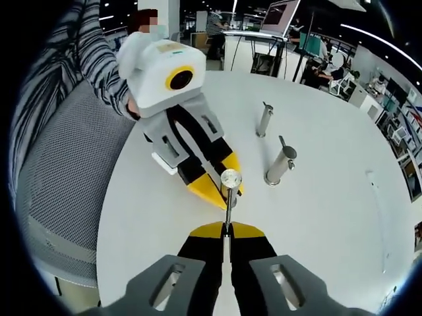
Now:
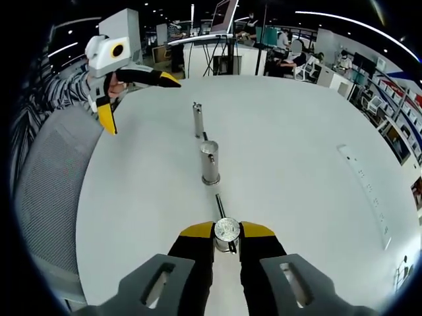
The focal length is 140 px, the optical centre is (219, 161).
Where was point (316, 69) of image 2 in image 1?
[350, 86]
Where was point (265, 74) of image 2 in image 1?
[301, 82]
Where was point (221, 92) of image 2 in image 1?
[274, 94]
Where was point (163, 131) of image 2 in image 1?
[221, 120]
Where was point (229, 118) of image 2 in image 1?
[284, 123]
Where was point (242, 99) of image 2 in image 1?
[294, 107]
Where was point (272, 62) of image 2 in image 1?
[310, 70]
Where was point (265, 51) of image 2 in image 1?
[305, 58]
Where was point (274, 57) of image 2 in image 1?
[312, 65]
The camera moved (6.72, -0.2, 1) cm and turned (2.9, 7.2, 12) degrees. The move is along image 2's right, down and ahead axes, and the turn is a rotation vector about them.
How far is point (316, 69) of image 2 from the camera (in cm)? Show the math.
Same point in image 1: (350, 86)
Lens distortion: too large to triangulate
Depth by eye: about 214.6 cm
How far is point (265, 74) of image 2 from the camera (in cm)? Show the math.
Same point in image 1: (301, 82)
Lens distortion: too large to triangulate
Depth by eye: about 184.4 cm
